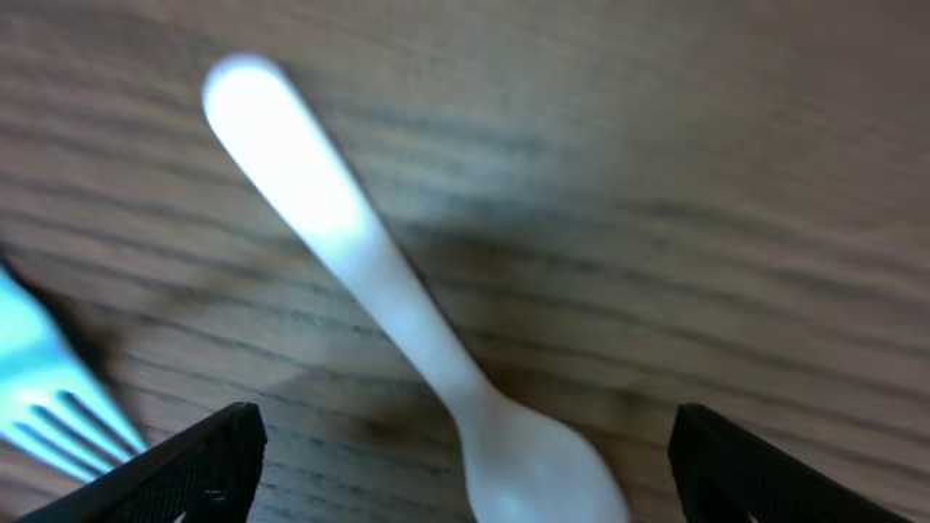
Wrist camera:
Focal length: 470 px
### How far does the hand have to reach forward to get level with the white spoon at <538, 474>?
1.1 cm.

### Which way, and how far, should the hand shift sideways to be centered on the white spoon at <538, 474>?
Maybe 1.9 cm right.

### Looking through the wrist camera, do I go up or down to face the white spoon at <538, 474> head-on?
That's a move down.

